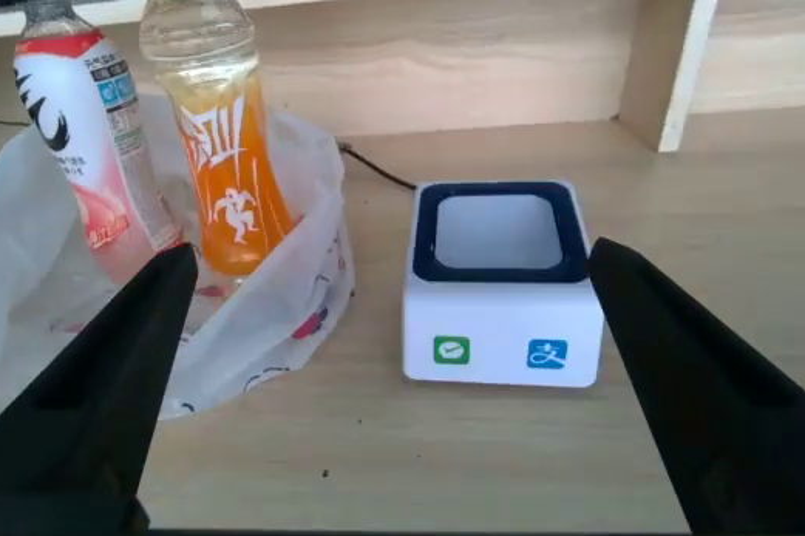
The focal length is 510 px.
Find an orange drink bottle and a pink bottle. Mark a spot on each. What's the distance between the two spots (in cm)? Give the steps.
Orange drink bottle: pixel (215, 147), depth ~ 31.7 cm
Pink bottle: pixel (84, 139), depth ~ 32.9 cm
Difference in the image plane ~ 9.0 cm
Depth difference = 32.9 - 31.7 = 1.2 cm
Straight-line distance = sqrt(difference in the image plane**2 + depth difference**2) = sqrt(9.0**2 + 1.2**2) = 9.1 cm
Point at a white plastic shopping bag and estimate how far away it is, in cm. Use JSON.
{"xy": [6, 340], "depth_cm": 32.0}
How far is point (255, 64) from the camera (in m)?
0.31
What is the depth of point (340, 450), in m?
0.26
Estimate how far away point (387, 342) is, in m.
0.33
